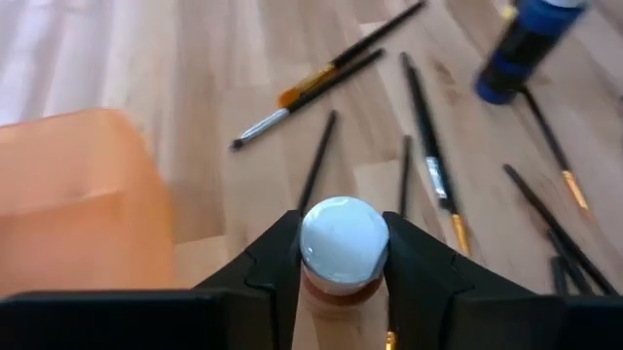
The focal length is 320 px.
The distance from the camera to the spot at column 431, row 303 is sixty-seven millimetres.
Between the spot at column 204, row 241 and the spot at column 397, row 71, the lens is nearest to the spot at column 204, row 241.
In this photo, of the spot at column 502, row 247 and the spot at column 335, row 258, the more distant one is the spot at column 502, row 247.
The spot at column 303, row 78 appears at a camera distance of two hundred fifty-six millimetres.
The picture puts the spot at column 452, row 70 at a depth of two hundred fifty-nine millimetres.
